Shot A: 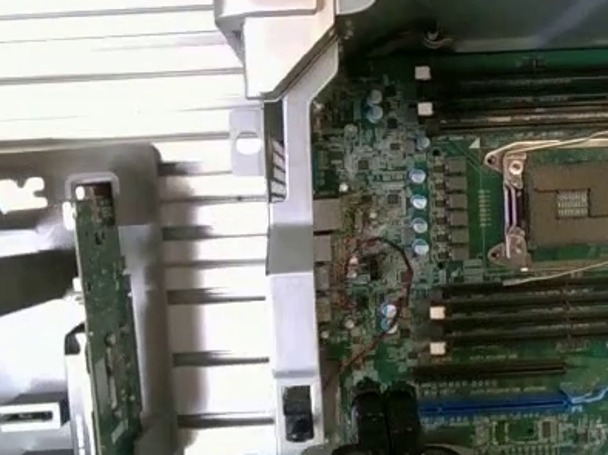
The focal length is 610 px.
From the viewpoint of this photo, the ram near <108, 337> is 322 mm away.
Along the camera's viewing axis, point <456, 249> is 351 mm out.
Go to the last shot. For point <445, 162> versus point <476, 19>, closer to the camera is point <476, 19>.
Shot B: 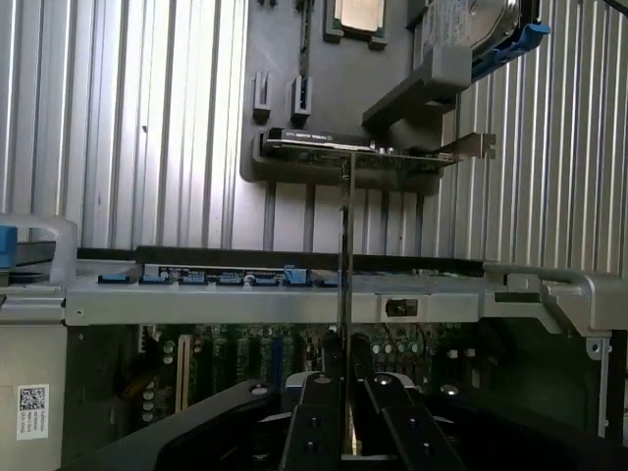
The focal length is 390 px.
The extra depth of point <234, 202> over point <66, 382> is 181 mm.
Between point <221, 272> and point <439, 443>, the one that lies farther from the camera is point <221, 272>.
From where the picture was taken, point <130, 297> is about 187 mm away.
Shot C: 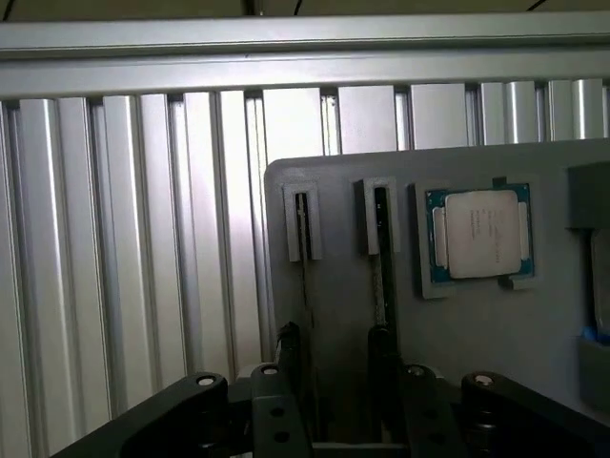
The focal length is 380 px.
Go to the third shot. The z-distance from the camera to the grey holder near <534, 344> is 199 mm.
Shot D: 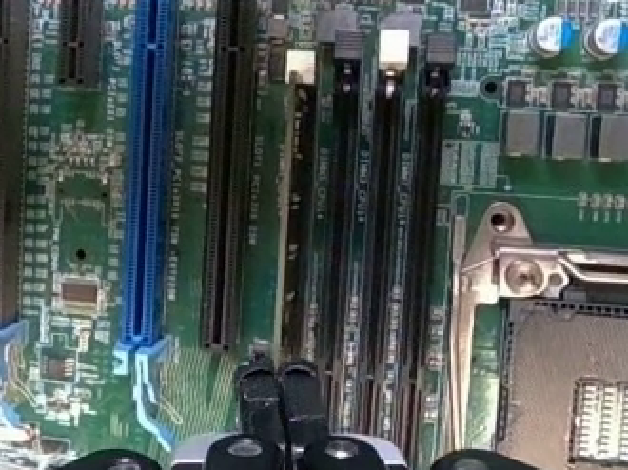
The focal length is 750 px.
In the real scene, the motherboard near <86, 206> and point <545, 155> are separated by 117 mm, point to point.
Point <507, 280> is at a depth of 187 mm.
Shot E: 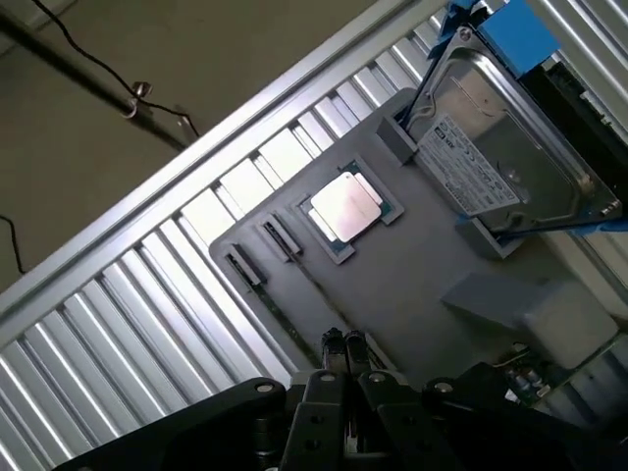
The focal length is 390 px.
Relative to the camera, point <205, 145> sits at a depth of 311 mm.
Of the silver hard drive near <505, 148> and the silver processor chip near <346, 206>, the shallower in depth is the silver hard drive.
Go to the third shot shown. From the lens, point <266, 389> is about 97 mm away.
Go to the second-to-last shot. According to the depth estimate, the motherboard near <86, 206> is 196 mm from the camera.
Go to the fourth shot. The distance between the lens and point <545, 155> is 187 mm.
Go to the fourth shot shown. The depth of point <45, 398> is 203 mm.
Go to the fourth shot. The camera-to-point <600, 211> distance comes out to 190 mm.
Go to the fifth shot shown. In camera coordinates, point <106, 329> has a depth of 309 mm.
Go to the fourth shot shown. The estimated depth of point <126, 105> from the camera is 192 mm.
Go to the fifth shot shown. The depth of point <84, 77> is 397 mm.
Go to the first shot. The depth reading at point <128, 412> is 348 mm.
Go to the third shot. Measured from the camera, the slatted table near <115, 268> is 195 mm away.
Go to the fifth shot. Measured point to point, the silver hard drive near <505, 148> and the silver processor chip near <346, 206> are 125 mm apart.
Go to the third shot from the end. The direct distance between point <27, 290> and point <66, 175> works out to 63 mm.
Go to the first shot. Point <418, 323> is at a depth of 358 mm.
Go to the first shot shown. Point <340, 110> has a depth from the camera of 359 mm.
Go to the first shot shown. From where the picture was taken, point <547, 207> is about 351 mm away.
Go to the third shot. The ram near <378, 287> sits 189 mm from the camera.
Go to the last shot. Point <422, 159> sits 270 mm from the camera.
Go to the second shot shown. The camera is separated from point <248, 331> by 352 mm.
